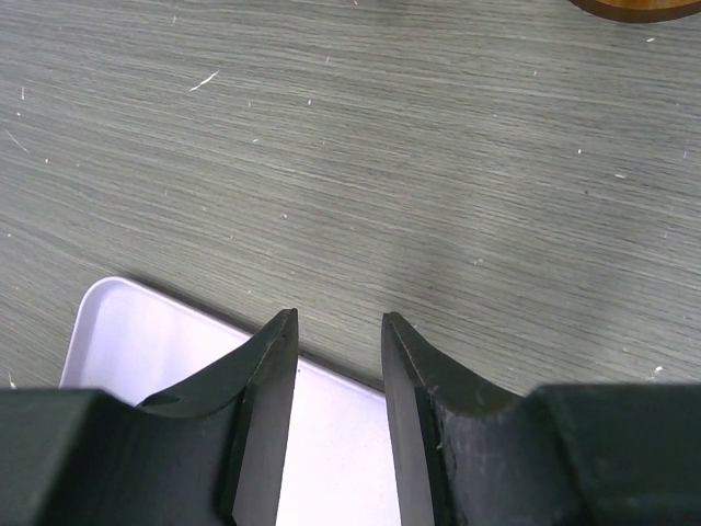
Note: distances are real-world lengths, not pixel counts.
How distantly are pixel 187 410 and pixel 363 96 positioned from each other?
22.2 centimetres

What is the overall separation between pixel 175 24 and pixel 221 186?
0.125m

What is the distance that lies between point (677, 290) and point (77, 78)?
418 mm

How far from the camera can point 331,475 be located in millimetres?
247

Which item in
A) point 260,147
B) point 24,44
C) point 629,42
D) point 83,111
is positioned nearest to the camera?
point 629,42

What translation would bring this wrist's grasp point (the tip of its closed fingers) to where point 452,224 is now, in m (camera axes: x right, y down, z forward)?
(0.060, -0.041, 0.079)

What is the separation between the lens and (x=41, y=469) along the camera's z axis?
0.102ft

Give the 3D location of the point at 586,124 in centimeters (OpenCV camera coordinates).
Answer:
(11.8, -7.0, 20.7)

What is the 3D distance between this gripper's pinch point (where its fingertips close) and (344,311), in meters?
0.100

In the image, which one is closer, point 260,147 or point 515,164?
point 515,164

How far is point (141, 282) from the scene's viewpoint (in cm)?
30.4

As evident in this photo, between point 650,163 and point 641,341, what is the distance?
0.270ft

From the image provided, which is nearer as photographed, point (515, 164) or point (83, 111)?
point (515, 164)

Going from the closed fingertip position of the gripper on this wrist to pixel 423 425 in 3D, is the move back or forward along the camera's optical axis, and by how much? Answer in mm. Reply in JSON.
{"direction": "back", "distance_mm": 79}

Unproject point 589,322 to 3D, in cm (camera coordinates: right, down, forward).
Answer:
(11.7, 2.6, 20.4)

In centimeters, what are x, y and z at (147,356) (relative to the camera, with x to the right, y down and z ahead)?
(-13.7, 6.2, 29.7)

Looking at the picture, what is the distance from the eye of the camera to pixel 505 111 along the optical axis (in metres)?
0.221

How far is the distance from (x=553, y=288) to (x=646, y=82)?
105mm

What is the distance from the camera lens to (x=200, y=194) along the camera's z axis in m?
0.288

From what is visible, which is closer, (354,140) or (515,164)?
(515,164)

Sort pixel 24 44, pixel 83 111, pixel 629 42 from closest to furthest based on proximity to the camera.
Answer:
pixel 629 42
pixel 83 111
pixel 24 44

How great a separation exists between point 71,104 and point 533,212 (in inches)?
13.64

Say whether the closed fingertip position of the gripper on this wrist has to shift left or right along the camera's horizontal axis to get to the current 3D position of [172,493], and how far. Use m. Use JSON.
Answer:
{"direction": "left", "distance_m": 0.018}

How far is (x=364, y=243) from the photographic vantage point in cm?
24.6

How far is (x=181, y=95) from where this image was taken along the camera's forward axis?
0.296 meters

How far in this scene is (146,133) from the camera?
306mm

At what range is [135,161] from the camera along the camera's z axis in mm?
309
